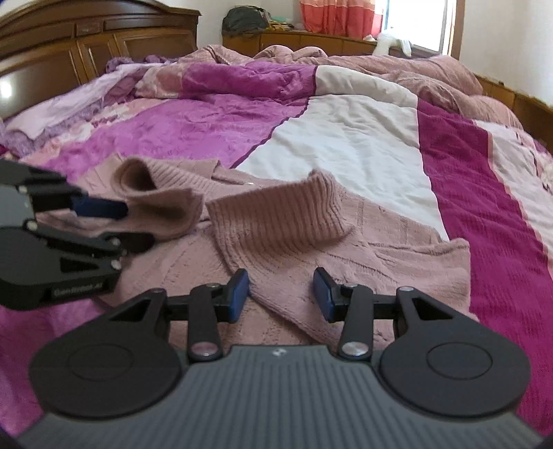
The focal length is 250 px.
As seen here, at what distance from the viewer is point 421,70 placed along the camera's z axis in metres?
0.802

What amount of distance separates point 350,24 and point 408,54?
2.072ft

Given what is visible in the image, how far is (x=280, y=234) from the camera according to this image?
6.46 inches

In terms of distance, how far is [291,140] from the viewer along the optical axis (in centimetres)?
42.0

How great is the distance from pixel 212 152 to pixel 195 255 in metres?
0.265

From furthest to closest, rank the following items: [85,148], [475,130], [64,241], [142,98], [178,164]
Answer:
[142,98] > [475,130] > [85,148] > [178,164] > [64,241]

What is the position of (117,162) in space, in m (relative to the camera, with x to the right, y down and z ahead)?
(-0.228, -0.069, 0.304)

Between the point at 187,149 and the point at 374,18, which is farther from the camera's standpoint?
the point at 374,18

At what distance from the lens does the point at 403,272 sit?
195 millimetres

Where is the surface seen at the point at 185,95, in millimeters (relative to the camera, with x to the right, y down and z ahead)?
(-287, -352, 688)

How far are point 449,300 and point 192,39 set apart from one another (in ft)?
7.178

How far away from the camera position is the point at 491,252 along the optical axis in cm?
22.2

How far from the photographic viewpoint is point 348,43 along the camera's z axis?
1865 mm

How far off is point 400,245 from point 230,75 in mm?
620

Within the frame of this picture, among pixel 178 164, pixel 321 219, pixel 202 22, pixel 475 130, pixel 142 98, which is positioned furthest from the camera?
pixel 202 22

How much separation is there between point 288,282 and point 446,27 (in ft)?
10.100

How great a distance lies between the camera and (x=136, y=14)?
3.493 feet

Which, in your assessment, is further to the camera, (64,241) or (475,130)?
(475,130)

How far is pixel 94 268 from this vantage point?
0.116 m

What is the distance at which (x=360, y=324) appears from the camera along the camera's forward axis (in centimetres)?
6.7

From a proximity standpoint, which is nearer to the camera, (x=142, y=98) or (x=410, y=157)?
(x=410, y=157)

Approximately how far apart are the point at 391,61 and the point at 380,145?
0.710 meters

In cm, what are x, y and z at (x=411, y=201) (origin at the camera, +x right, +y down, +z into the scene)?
(17.2, -1.3, 30.5)
